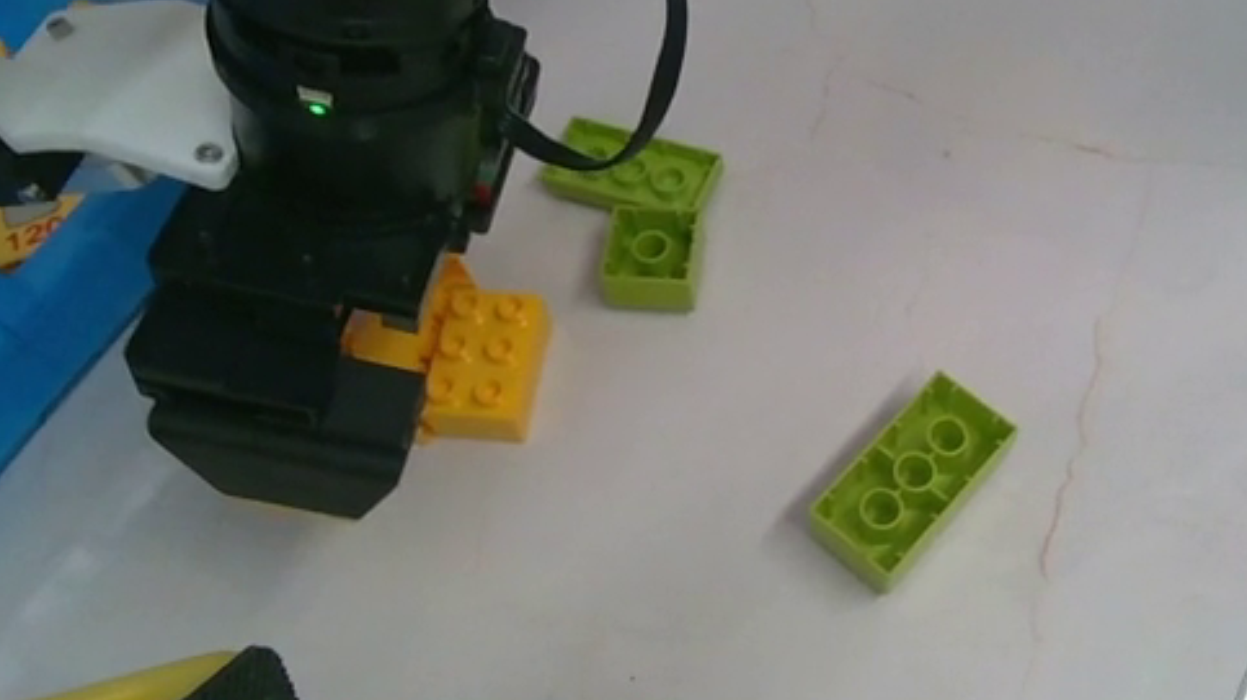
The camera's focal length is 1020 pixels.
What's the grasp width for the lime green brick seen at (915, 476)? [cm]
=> Close to 3.3 centimeters.
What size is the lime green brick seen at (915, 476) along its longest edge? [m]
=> Roughly 0.067 meters.
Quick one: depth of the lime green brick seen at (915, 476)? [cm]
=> Roughly 31.6 centimeters.
